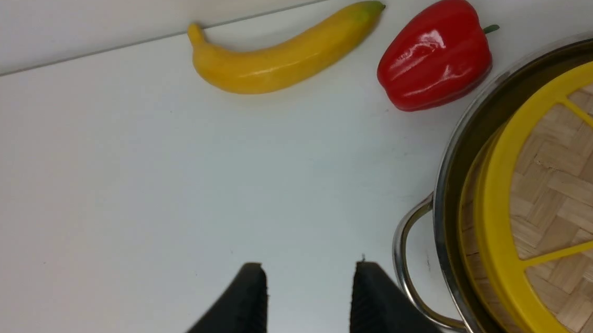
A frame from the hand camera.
estimated depth of the spot at (213, 318)	8.7 cm
the spot at (352, 162) depth (from camera)	42.5 cm
the spot at (296, 106)–the spot at (352, 162) distance	7.6 cm
depth at the spot at (46, 237)	45.3 cm
d(the spot at (213, 318), the spot at (46, 237))	43.1 cm
the spot at (17, 180) range from camera	47.5 cm
viewer distance to the spot at (296, 106)	44.6 cm
